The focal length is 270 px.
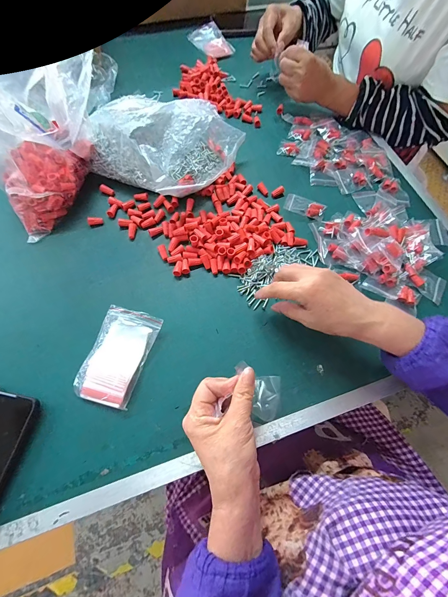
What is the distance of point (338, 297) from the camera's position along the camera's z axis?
0.298 m

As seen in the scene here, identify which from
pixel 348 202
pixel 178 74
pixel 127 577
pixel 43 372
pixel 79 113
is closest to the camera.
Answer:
pixel 79 113

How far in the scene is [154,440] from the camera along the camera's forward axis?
31.3 cm

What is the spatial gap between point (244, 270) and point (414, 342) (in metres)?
0.218

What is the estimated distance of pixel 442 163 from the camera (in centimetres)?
173.8

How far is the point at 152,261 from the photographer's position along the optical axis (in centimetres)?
41.3

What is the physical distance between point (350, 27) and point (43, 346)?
848 millimetres

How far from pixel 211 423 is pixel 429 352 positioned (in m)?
0.228

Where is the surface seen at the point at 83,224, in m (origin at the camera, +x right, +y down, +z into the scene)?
(-0.223, -0.117, 0.431)

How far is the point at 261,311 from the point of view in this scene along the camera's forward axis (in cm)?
38.4

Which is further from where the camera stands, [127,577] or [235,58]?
[127,577]

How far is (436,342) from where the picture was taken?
27.3 centimetres

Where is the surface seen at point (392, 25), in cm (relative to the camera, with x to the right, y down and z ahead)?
(31.5, -50.9, 50.7)

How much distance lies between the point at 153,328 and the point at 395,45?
2.234 ft

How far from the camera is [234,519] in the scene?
23.1 centimetres

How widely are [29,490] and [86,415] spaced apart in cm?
8.7

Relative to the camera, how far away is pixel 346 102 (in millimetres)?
542

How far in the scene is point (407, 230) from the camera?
16.98 inches

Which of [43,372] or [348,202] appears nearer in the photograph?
[43,372]

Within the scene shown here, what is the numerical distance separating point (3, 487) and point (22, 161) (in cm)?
43.4

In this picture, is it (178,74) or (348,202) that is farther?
(178,74)

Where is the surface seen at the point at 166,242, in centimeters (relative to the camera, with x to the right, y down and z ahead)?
(-9.1, -8.7, 42.5)

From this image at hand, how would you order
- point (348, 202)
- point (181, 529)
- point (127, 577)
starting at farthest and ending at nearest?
point (127, 577) → point (348, 202) → point (181, 529)
